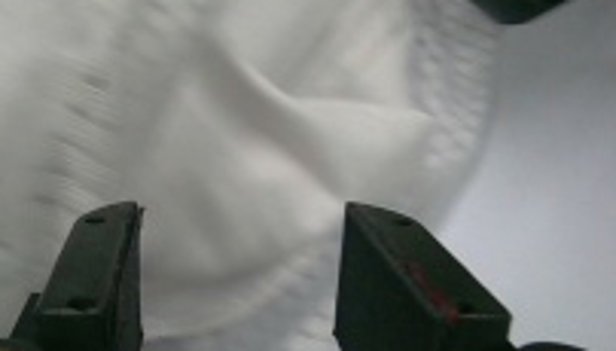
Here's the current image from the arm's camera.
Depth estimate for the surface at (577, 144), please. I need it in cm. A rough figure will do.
Around 23 cm.
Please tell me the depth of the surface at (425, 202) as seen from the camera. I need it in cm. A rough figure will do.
Around 21 cm.
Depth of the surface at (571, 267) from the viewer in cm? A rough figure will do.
Around 21 cm.
